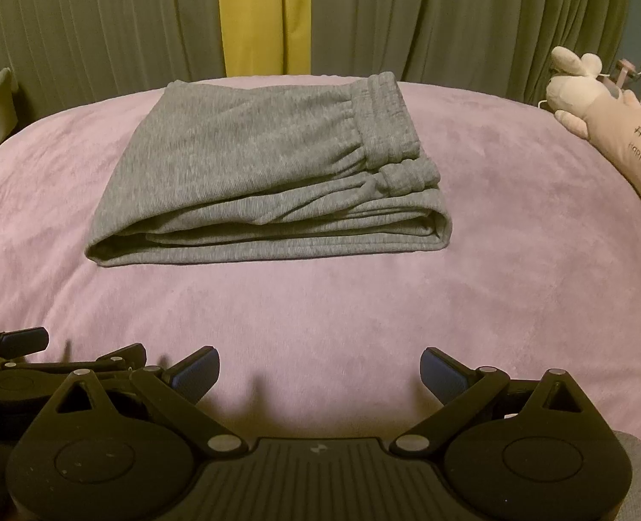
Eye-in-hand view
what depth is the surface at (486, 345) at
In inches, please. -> ~13.0 inches
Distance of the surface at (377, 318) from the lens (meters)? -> ~0.372 meters
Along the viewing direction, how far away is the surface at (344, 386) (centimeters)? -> ~32.5 centimeters
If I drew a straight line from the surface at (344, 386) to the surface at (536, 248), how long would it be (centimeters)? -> ~36.3 centimeters
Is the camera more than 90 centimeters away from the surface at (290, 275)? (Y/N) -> N
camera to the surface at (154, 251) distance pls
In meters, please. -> ~0.441 meters
